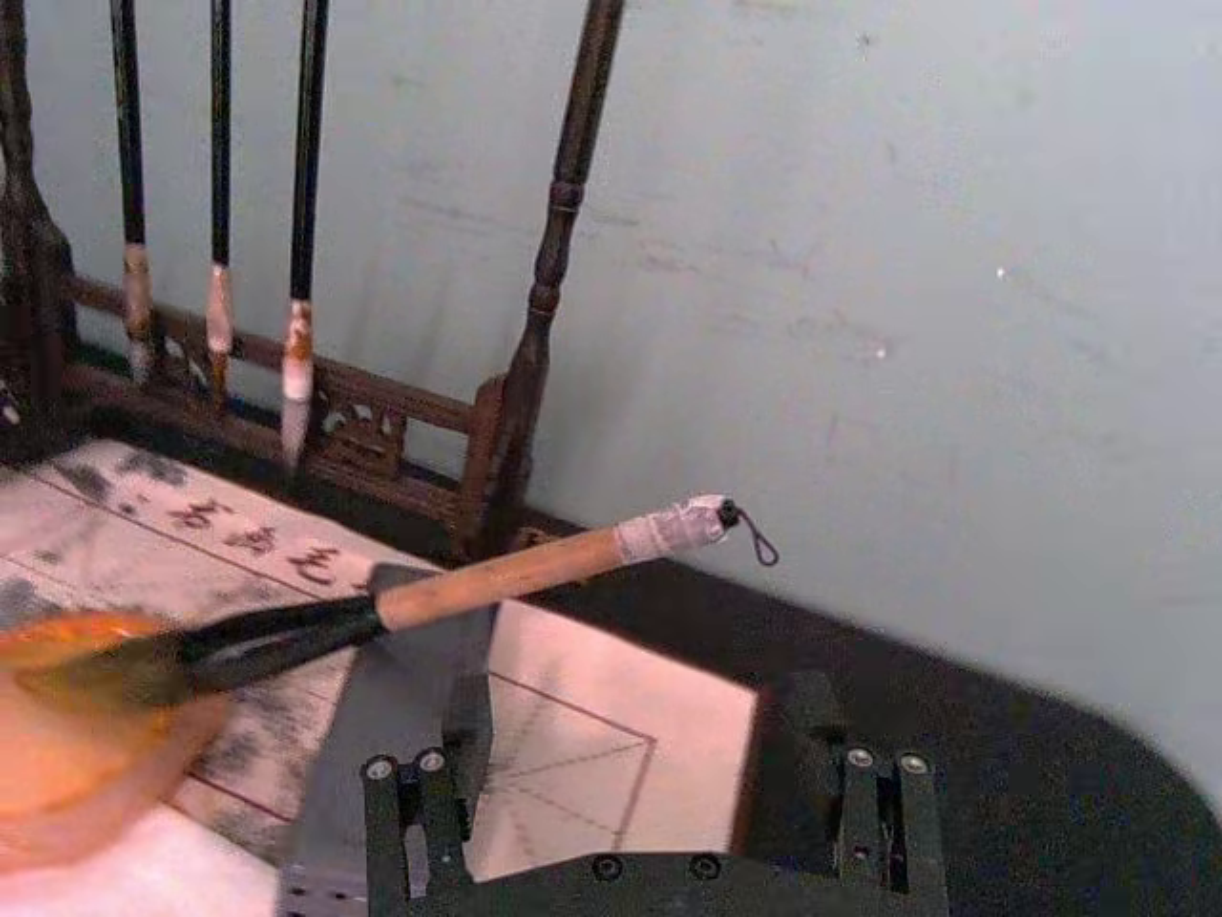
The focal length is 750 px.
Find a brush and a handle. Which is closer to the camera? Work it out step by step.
Brush: at (176, 667), depth: about 26.1 cm
Handle: at (694, 524), depth: about 21.9 cm
Compare the depths: 21.9 < 26.1
Closer: handle
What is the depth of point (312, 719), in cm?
29.1
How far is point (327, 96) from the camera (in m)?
0.411
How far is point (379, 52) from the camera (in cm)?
39.2
